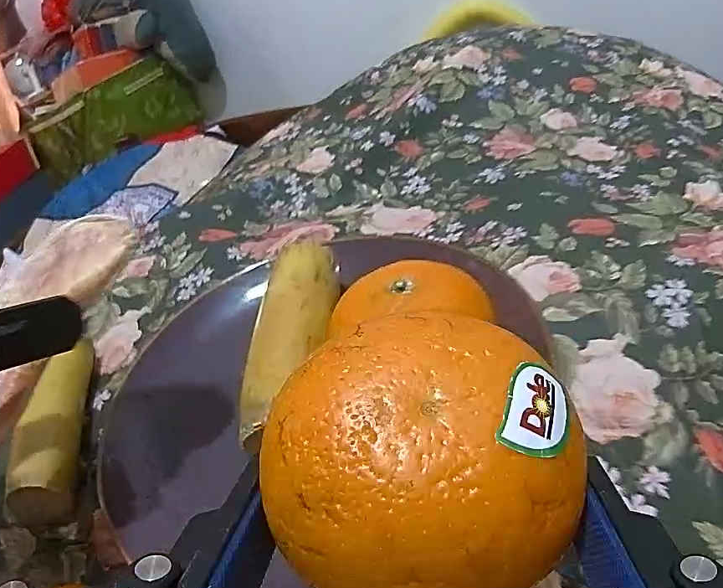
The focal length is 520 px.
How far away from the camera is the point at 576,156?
0.376 m

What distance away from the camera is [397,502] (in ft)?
0.258

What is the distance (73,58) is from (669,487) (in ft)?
6.087

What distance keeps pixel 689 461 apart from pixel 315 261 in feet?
0.570

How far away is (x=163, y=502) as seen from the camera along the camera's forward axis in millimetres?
184

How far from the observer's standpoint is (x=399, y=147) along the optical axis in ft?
1.442

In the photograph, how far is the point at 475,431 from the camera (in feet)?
0.272

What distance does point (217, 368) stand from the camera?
0.785 ft

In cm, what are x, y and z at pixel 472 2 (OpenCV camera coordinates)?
(27.5, -79.7, 122.5)

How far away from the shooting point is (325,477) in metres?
0.084

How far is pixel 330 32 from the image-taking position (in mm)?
1420

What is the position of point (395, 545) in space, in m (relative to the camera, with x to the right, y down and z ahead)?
(0.005, 0.041, 0.077)

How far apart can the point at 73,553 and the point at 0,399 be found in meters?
0.076

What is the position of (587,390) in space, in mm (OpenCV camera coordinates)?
(85, 36, 181)

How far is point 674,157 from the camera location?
323 mm

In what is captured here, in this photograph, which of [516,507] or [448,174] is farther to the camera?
[448,174]

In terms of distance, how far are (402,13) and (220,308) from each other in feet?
4.368

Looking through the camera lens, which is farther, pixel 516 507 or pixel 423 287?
pixel 423 287

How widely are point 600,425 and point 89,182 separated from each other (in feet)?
3.449

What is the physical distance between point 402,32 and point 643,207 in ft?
4.160

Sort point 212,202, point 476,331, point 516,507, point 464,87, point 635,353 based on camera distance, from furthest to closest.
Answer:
point 464,87 > point 212,202 > point 635,353 > point 476,331 > point 516,507

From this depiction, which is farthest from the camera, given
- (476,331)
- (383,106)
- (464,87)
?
(383,106)

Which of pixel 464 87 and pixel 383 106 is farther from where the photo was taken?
pixel 383 106
